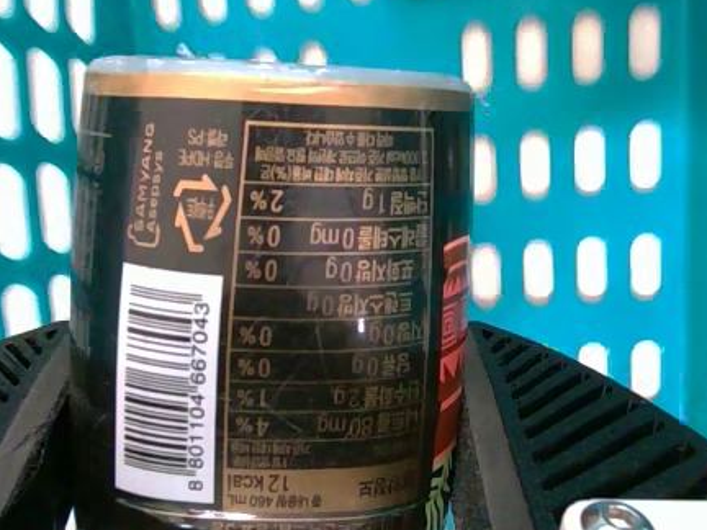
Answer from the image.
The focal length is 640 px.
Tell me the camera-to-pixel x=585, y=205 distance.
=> 0.224 meters.
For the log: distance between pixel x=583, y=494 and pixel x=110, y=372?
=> 0.063 meters.
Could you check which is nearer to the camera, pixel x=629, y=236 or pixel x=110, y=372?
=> Pixel x=110, y=372.
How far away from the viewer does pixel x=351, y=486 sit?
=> 0.087 meters.
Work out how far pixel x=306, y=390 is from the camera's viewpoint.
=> 0.083 meters.
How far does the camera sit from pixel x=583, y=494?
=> 0.078 meters.
